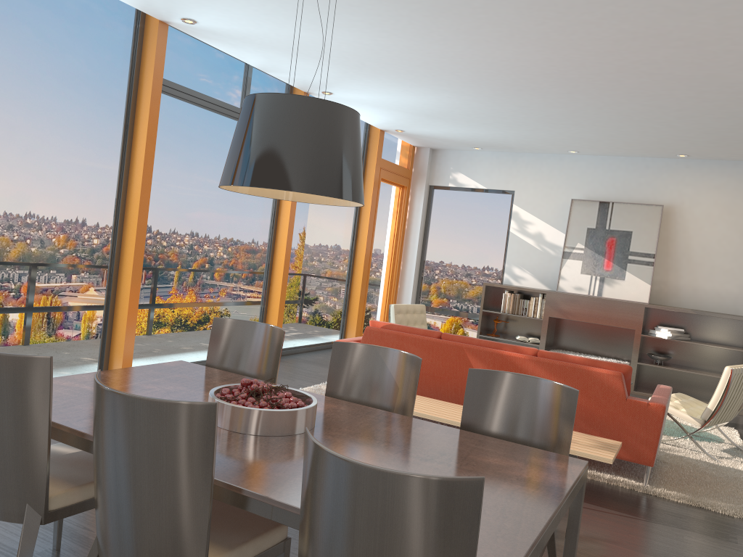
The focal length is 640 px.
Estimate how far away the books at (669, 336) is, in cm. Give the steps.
Opposite edges: (648, 333), (690, 338)
True size ≈ 54.4 cm
Size in the image = √((690 − 648)² + (338 − 333)²) = 42 px
Depth = focal length × true size ÷ size in the image = 640 × 54.4 ÷ 42 = 829.0 cm
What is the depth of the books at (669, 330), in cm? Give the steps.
Opposite edges: (654, 328), (685, 331)
True size ≈ 39.8 cm
Size in the image = √((685 − 654)² + (331 − 328)²) = 31 px
Depth = focal length × true size ÷ size in the image = 640 × 39.8 ÷ 31 = 821.7 cm
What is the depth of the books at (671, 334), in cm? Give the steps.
Opposite edges: (649, 330), (689, 339)
True size ≈ 52.9 cm
Size in the image = √((689 − 649)² + (339 − 330)²) = 41 px
Depth = focal length × true size ÷ size in the image = 640 × 52.9 ÷ 41 = 825.8 cm
